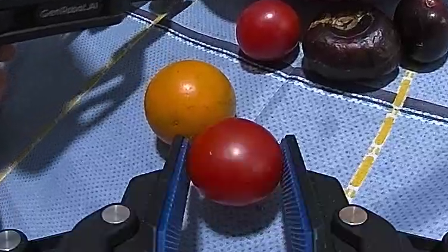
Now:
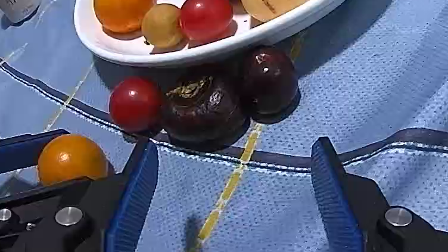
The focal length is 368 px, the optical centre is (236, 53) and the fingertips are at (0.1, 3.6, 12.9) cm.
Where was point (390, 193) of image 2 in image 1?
out of view
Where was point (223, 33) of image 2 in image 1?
out of view
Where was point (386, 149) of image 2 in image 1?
out of view
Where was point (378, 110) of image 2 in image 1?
out of view
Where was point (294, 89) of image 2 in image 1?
out of view
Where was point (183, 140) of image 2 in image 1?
[327, 75]
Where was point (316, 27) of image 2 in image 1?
out of view
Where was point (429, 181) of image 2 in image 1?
out of view
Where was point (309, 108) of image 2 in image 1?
out of view
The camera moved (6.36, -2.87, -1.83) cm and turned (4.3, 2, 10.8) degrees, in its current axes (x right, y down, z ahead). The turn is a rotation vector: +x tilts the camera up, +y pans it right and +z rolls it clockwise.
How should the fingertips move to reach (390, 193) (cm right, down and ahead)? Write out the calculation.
In image 1: out of view, so can't triangulate
Depth by eye ≈ 11.7 cm
Right of the camera ≈ 5.6 cm
Down from the camera ≈ 5.0 cm
From the fingertips = (right, down, depth) - fingertips = (5.6, 5.0, 11.7) - (0.1, 3.6, 12.9) = (5.5, 1.4, -1.2) cm
Between the fingers? no
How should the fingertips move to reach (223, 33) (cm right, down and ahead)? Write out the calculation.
In image 1: out of view, so can't triangulate
Depth by eye ≈ 20.8 cm
Right of the camera = (x - centre x) · depth / focal length = (223 - 236) · 20.8 / 368 = -0.7 cm
Down from the camera = (y - centre y) · depth / focal length = (33 - 53) · 20.8 / 368 = -1.1 cm
From the fingertips = (right, down, depth) - fingertips = (-0.7, -1.1, 20.8) - (0.1, 3.6, 12.9) = (-0.8, -4.7, 7.9) cm
Between the fingers? no
